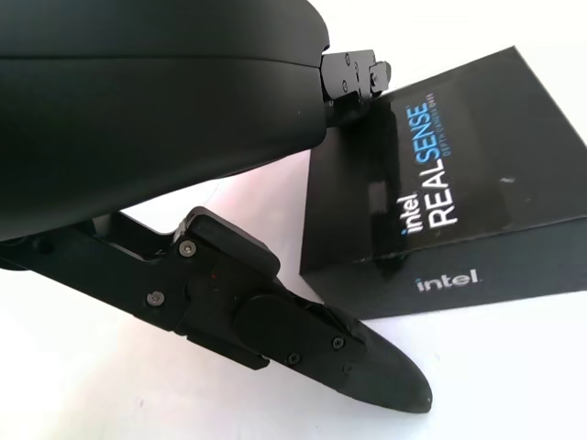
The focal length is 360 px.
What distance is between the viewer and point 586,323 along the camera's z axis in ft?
0.35
